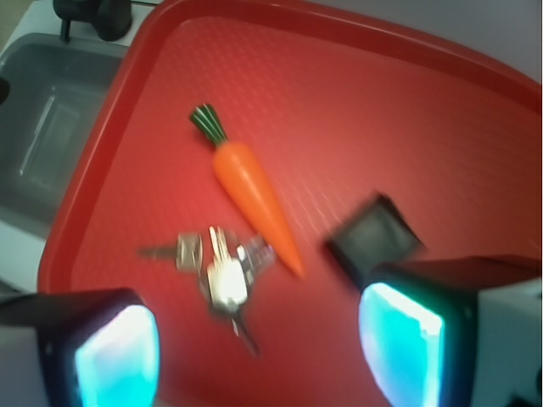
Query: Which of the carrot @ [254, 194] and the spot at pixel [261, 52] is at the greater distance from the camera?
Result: The spot at pixel [261, 52] sits farther back.
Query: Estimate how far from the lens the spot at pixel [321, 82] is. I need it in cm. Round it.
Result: It's about 21 cm away.
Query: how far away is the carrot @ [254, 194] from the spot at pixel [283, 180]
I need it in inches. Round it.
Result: Looks like 1 in.
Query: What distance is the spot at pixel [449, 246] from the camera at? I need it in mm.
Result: I'd say 188 mm.
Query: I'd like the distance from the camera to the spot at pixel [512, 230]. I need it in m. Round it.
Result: I'd estimate 0.19 m.
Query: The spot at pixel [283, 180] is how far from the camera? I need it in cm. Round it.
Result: About 20 cm.
